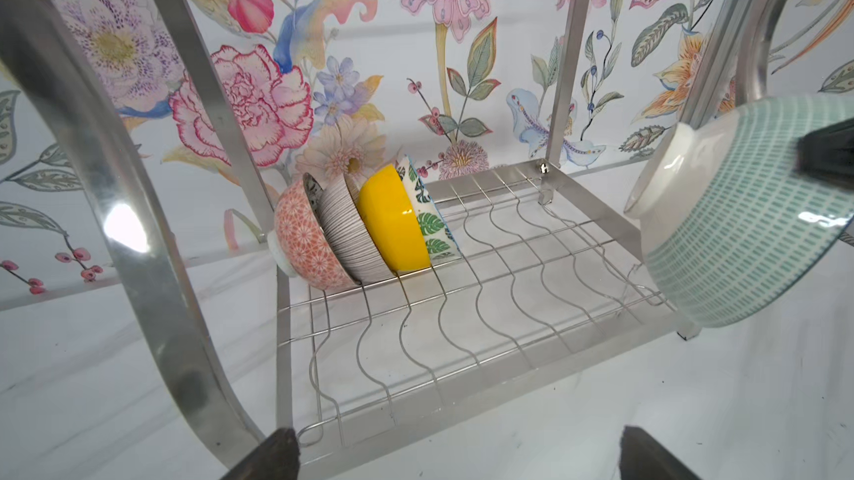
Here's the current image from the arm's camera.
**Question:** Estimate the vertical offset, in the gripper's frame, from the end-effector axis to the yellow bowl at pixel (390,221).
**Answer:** 2.0 centimetres down.

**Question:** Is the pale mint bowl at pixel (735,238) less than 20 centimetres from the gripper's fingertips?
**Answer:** Yep.

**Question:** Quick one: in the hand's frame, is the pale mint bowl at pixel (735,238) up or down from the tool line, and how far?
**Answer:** 3.6 centimetres up.

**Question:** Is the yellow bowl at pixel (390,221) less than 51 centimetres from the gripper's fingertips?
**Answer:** Yep.

